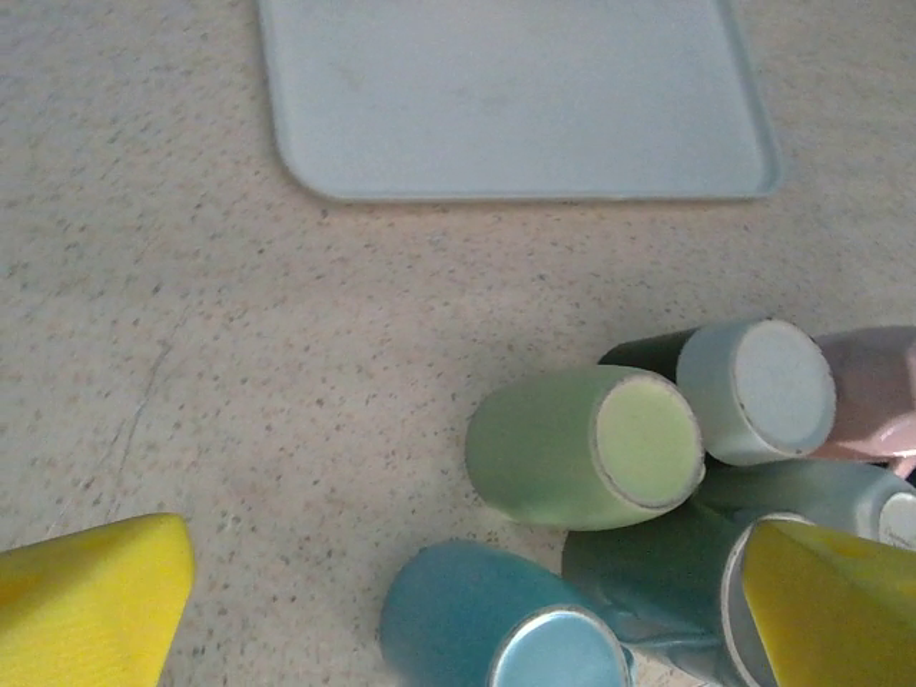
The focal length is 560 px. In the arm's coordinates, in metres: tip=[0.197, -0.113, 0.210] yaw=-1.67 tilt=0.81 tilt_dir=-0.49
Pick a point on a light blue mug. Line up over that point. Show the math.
Light blue mug: pixel (475, 616)
Where the gripper would land: (315, 509)
Error right in the image ≈ 0.050 m
Error up in the image ≈ -0.036 m
Image right, in the arm's axes = (cos(yaw), sin(yaw)) = (cos(-1.67), sin(-1.67)) = (-0.099, -0.995)
Image up, in the arm's axes = (-sin(yaw), cos(yaw)) = (0.995, -0.099)
Move = error right × image right + error up × image up = 0.050 × (-0.099, -0.995) + (-0.036) × (0.995, -0.099) = (-0.041, -0.046) m
Target = tip + move = (0.197, -0.113) + (-0.041, -0.046) = (0.156, -0.159) m
Length of the move = √((-0.041)² + (-0.046)²) = 0.062 m
Lined up to begin with (within 0.02 m)? 0.062 ≥ 0.02, so no
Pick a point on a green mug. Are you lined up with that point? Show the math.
Green mug: pixel (593, 447)
Where the gripper would land: (315, 509)
Error right in the image ≈ 0.093 m
Error up in the image ≈ 0.026 m
Image right, in the arm's axes = (cos(yaw), sin(yaw)) = (cos(-1.67), sin(-1.67)) = (-0.099, -0.995)
Image up, in the arm's axes = (-sin(yaw), cos(yaw)) = (0.995, -0.099)
Move = error right × image right + error up × image up = 0.093 × (-0.099, -0.995) + 0.026 × (0.995, -0.099) = (0.017, -0.095) m
Target = tip + move = (0.197, -0.113) + (0.017, -0.095) = (0.214, -0.208) m
Length of the move = √(0.017² + (-0.095)²) = 0.097 m
Lined up (within 0.02 m)? 0.097 ≥ 0.02, so no
